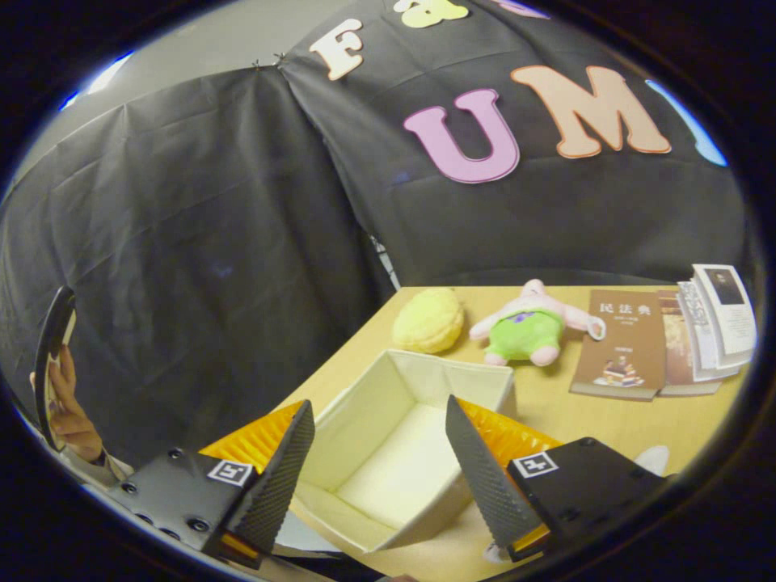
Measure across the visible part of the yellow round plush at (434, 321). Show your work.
Physical size ~ 15.5 cm
Edges: (394, 321), (466, 321)
Apparent size = 466 - 394 = 72 px
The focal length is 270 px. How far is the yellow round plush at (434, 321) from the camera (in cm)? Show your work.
Distance from the camera = focal length * physical size / apparent size = 270 * 15.5 / 72 = 58.1 cm
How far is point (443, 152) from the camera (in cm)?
65.3
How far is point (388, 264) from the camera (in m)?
1.06
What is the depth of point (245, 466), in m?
0.06
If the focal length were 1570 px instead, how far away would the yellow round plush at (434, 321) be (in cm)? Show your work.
Distance from the camera = focal length * physical size / apparent size = 1570 * 15.5 / 72 = 338.0 cm
